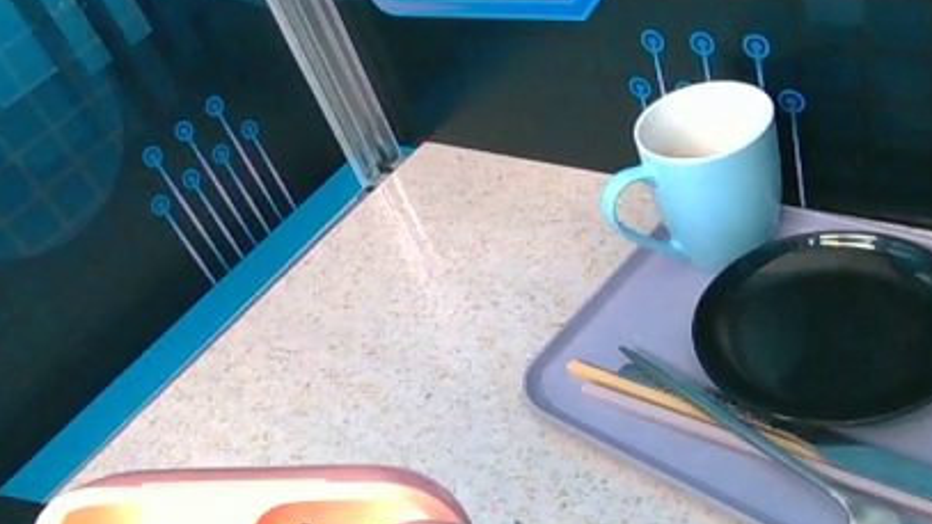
[request] Can you estimate how wide the blue mug actually is? Tell me briefly.
[reply] Something like 9.6 centimetres.
[request] Which of the lilac tray and the black plate is at the front, depth-wise? Tell me briefly.
[reply] That's the black plate.
[request] How far are the black plate located at (843, 330) and the blue mug located at (706, 138) from each other? Tell me briefly.
[reply] Somewhere around 14.7 centimetres.
